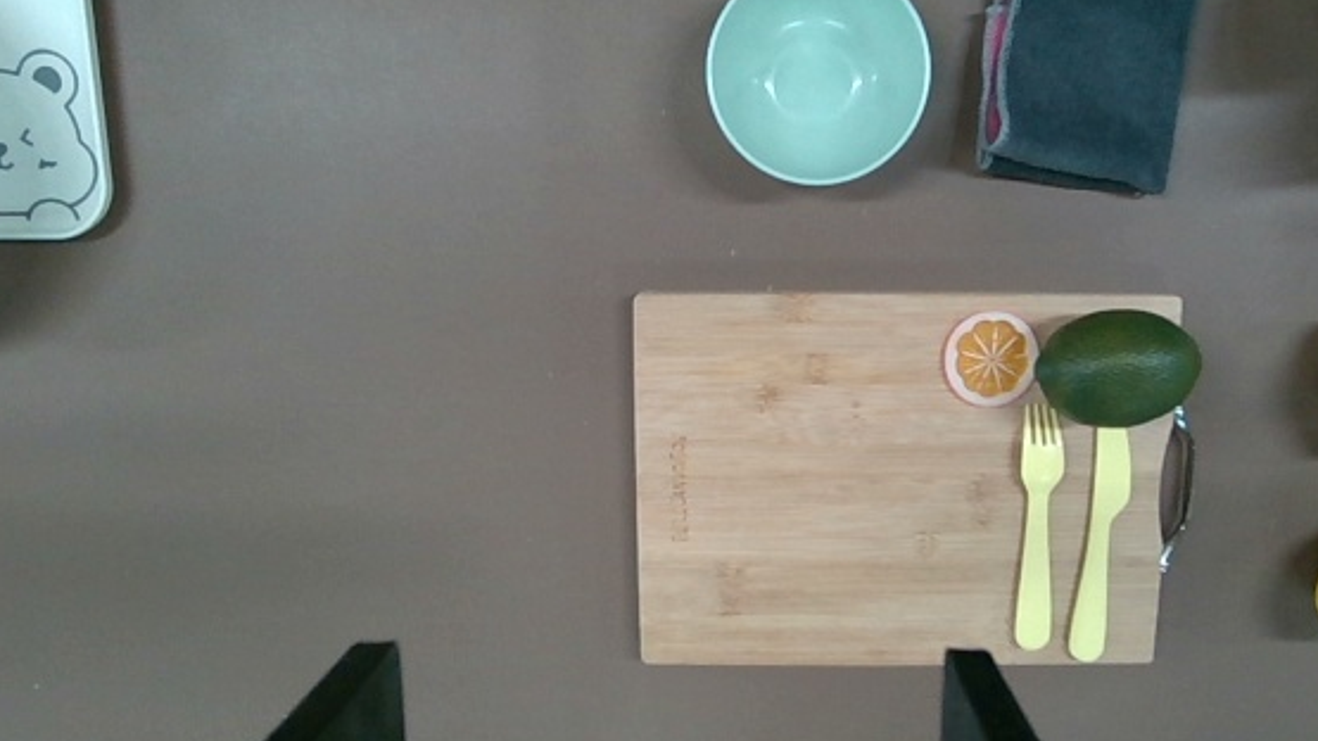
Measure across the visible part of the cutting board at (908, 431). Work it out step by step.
True span ~ 23.6 cm
Edges: (908, 295), (908, 663)
Span in the image = 663 - 295 = 368 px
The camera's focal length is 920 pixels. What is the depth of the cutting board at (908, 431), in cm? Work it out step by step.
Depth = focal length * true span / span in the image = 920 * 23.6 / 368 = 59.0 cm
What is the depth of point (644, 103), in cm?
54.8
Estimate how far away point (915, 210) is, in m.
0.56
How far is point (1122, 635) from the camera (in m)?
0.58
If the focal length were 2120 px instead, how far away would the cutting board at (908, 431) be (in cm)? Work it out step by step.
Depth = focal length * true span / span in the image = 2120 * 23.6 / 368 = 136.0 cm
